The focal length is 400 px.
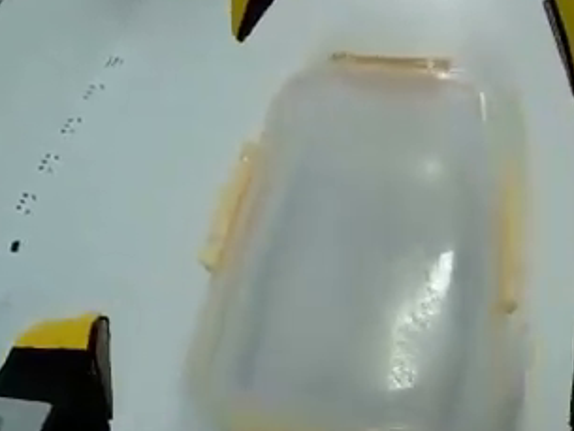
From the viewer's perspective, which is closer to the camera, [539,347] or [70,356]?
[70,356]

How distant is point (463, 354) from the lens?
0.586ft

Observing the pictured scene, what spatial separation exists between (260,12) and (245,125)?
11.8cm

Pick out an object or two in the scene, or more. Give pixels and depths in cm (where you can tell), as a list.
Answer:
- clear plastic container [362,279]
- white table [70,147]: 32.0 cm

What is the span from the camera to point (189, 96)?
0.313 metres

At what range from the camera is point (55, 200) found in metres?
0.293

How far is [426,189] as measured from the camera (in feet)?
0.746

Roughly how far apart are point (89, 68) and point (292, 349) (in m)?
0.358

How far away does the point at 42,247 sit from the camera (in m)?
0.273

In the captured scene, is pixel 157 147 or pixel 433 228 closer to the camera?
pixel 433 228

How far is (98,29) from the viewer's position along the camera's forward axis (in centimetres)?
42.4

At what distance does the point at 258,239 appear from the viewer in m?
0.237

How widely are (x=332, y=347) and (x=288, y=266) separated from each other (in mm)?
52

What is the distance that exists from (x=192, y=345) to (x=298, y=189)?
0.375 ft

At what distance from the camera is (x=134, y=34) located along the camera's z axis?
0.390 metres

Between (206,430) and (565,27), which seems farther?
(206,430)

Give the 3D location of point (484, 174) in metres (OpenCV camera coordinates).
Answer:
(0.120, -0.022, 0.222)

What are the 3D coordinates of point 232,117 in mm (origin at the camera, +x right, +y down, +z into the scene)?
(-42, -72, 290)
